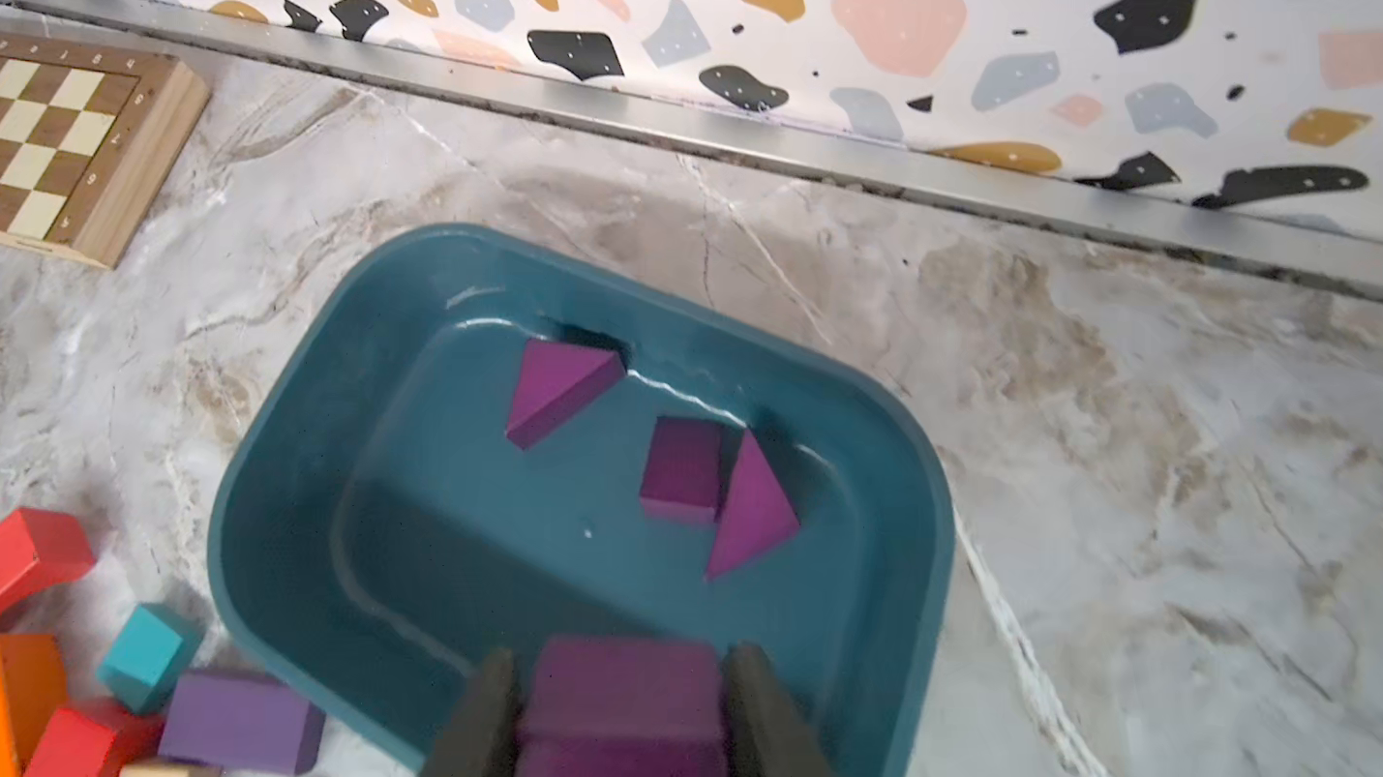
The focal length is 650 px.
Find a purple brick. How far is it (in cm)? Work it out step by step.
Position in the image: (240, 722)
Endpoints: (167, 709), (322, 735)
Size in pixels = √((322 − 167)² + (735 − 709)²) = 157 px
Physical size ≈ 6.6 cm
Depth = focal length × physical size ÷ size in pixels = 650 × 6.6 ÷ 157 = 27.3 cm
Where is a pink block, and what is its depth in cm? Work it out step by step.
Position in the image: (756, 517)
Endpoints: (725, 504), (798, 523)
Size in pixels = √((798 − 725)² + (523 − 504)²) = 75 px
Physical size ≈ 2.8 cm
Depth = focal length × physical size ÷ size in pixels = 650 × 2.8 ÷ 75 = 24.3 cm
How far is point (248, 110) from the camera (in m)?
0.404
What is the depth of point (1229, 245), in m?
0.312
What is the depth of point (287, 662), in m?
0.217
